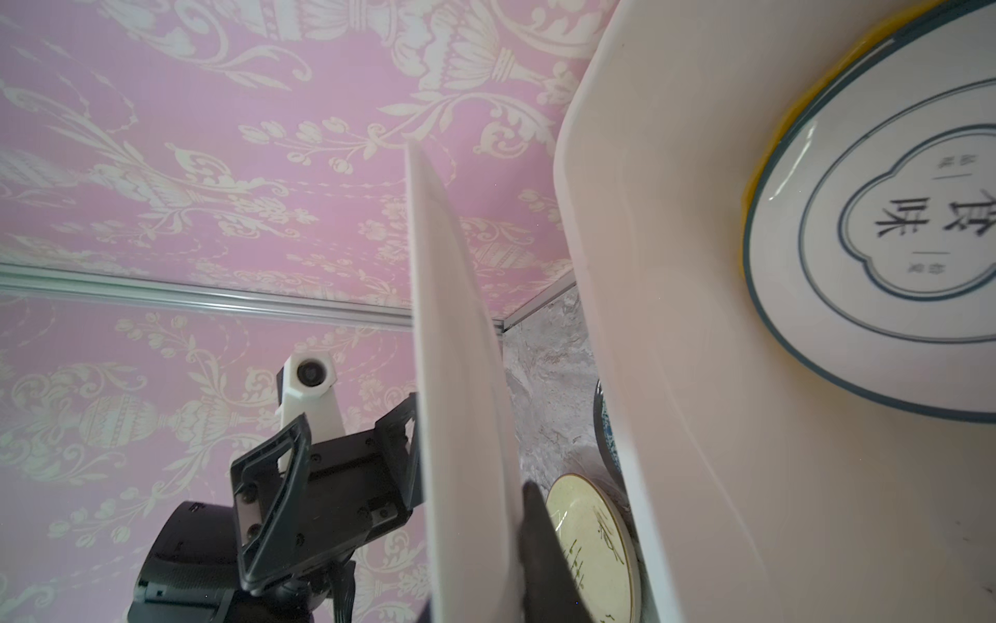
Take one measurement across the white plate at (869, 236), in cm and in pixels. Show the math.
Actual size ≈ 17.8 cm
Opposite edges: (869, 52), (869, 397)
Apparent size = 397 - 52 = 345 px
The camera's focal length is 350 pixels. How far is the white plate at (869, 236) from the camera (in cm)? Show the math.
Distance from the camera = focal length * actual size / apparent size = 350 * 17.8 / 345 = 18.1 cm
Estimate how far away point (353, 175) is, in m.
0.378
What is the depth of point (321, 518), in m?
0.216
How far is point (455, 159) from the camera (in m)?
0.356
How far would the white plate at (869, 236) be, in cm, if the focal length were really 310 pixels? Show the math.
Distance from the camera = focal length * actual size / apparent size = 310 * 17.8 / 345 = 16.0 cm
